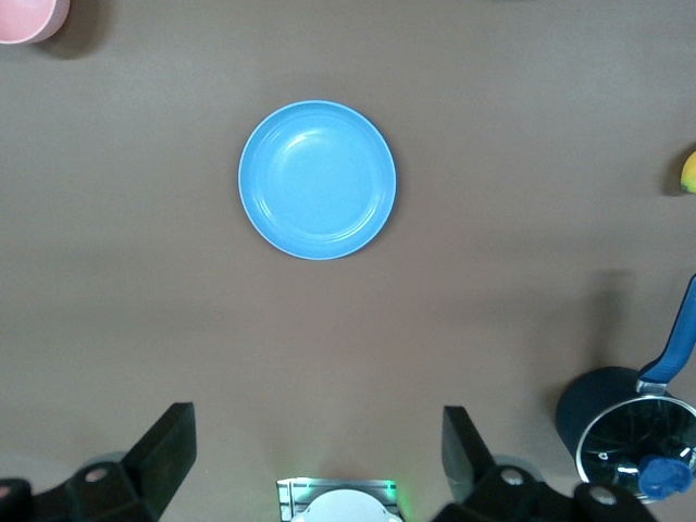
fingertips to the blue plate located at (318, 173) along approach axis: 15.6 in
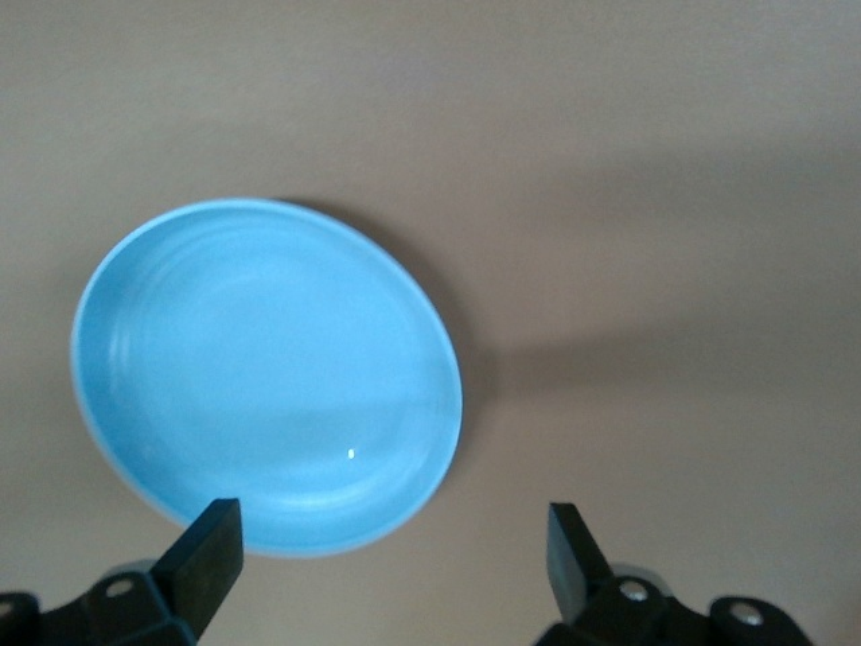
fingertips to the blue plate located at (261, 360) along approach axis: 4.5 in
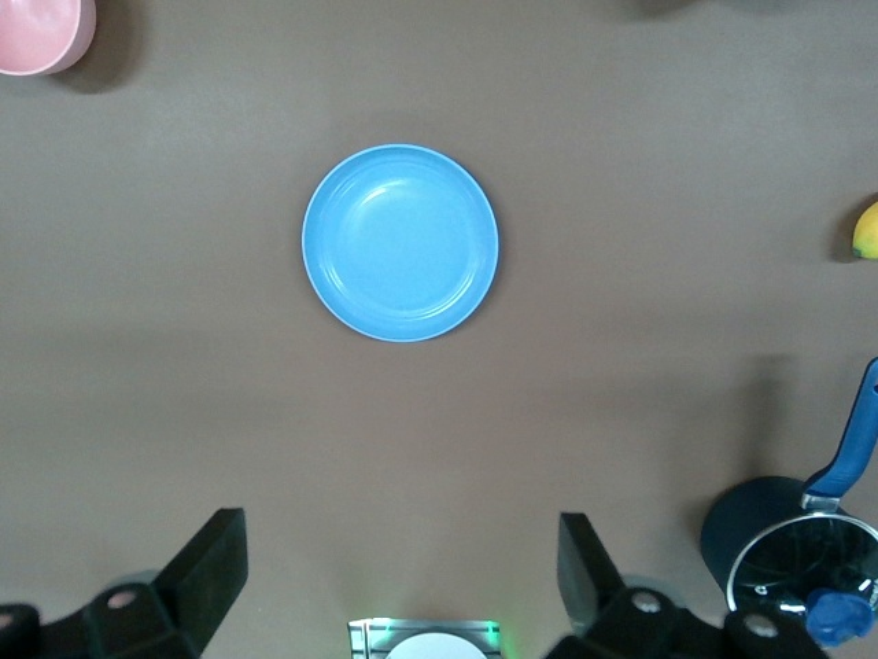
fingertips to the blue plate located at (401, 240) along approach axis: 15.8 in
